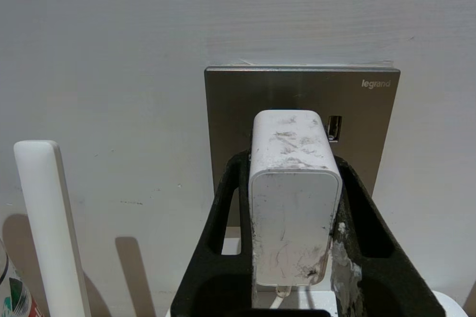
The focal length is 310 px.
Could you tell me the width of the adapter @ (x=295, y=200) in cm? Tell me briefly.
Around 2.9 cm, I'd say.
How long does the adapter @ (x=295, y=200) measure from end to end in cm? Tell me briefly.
About 6.9 cm, I think.
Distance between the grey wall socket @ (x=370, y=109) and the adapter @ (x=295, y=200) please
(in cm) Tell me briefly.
About 7.5 cm, straight-line.
